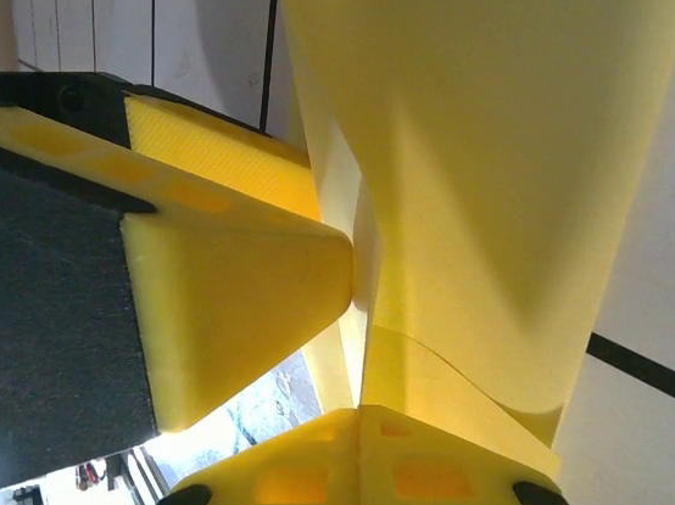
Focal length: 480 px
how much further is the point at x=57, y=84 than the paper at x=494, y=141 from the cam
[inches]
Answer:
The point at x=57, y=84 is farther by 1.1 inches.
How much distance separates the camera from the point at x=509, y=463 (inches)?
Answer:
Its depth is about 2.6 inches.
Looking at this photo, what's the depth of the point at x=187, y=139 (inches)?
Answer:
Roughly 4.7 inches.
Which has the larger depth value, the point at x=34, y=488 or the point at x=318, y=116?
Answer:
It would be the point at x=34, y=488.
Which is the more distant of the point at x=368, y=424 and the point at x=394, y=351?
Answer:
The point at x=394, y=351.
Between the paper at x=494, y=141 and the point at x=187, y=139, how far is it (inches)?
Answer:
Best guess: 2.9 inches.
